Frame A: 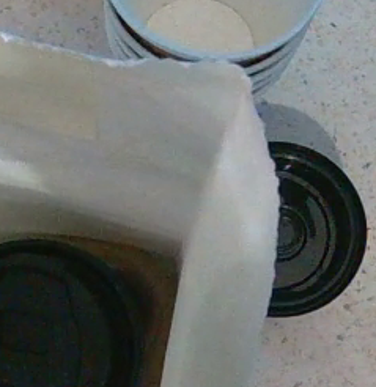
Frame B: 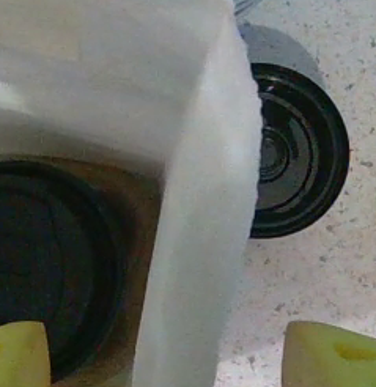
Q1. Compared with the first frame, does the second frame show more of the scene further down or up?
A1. down

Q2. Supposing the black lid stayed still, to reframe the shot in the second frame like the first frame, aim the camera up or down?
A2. up

